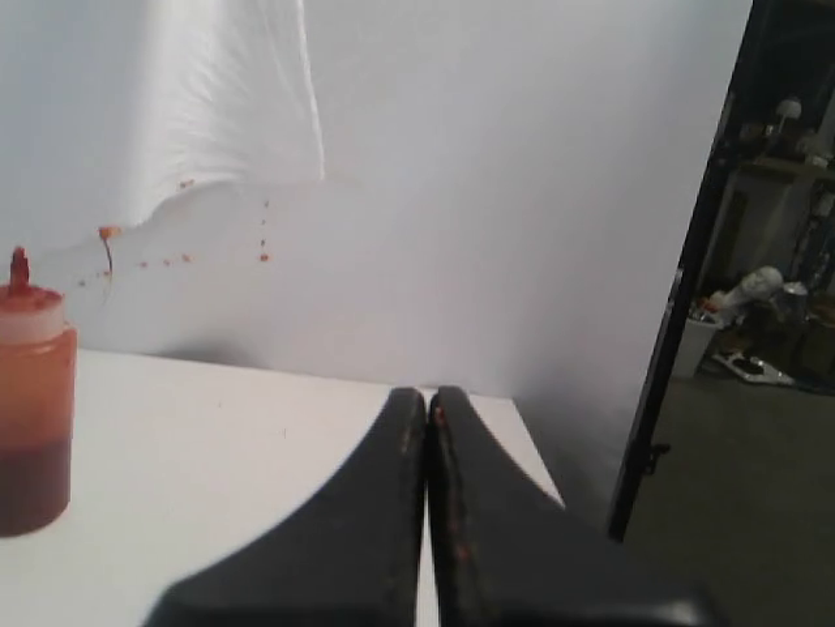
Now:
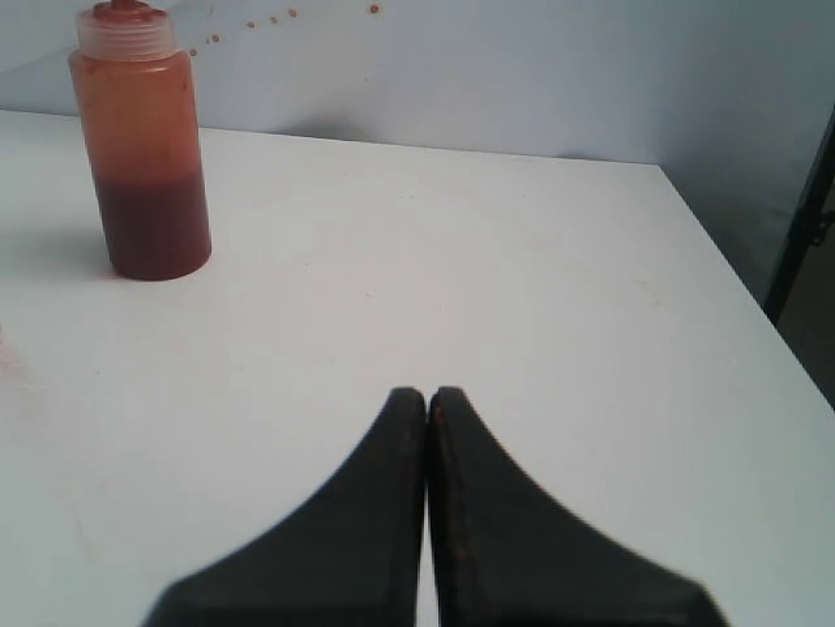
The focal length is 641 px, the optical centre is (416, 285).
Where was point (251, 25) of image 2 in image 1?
[144, 265]
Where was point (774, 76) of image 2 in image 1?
[600, 335]
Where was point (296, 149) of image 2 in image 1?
[176, 376]
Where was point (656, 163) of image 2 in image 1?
[510, 397]
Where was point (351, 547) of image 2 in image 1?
on the gripper
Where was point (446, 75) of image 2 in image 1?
[326, 315]
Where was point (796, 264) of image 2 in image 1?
[631, 495]
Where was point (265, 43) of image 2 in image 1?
[158, 279]
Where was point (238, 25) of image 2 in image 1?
[133, 262]
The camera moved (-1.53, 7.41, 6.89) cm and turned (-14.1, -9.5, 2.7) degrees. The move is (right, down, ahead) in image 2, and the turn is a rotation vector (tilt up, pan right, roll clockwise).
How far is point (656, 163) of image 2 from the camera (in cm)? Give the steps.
In image 1: (510, 397)
Lens distortion: small
Corrected for the turn = (510, 397) rotated by (14.1, 9.5, -2.7) degrees = (623, 232)
Shift in y = 232 − 163 = 69 px
Pixels from centre = 232 − 285 = -53 px
Depth = (focal length × move down − pixels from centre × move ahead) / shift = (641 × 7.41 − (-53) × 6.89) / 69 = (4749.81 − (-365.17)) / 69 = 5114.98 / 69 = 74.1 cm
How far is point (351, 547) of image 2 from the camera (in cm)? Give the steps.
In image 1: it moves with the camera, so can't triangulate
Estimated depth ≈ 6.5 cm
